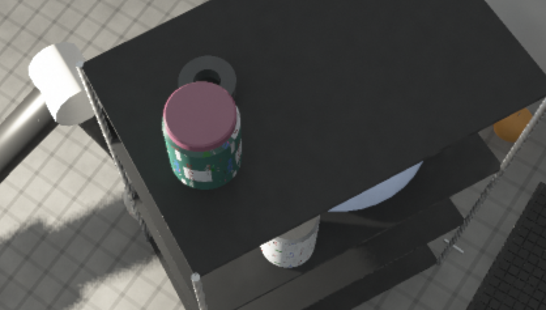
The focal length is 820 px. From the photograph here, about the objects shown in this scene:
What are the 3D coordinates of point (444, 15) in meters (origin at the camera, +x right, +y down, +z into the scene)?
(0.201, -0.165, 1.026)

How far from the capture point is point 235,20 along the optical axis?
102.2 cm

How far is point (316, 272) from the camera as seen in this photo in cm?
134.9

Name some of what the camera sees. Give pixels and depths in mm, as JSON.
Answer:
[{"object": "keyboard", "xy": [528, 279], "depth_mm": 1577}, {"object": "jar", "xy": [203, 135], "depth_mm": 831}]

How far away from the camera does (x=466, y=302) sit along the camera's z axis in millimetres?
1570

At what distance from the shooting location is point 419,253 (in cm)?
159.8

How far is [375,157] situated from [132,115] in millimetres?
284

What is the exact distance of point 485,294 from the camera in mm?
1560

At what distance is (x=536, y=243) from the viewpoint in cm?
160.3

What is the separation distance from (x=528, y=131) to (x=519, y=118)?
59.6 centimetres

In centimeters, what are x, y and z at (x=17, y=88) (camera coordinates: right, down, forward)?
(-55.4, -14.6, 174.7)

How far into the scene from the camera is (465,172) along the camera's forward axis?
3.885ft

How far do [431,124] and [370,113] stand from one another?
0.226 feet

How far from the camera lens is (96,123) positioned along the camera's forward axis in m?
1.22
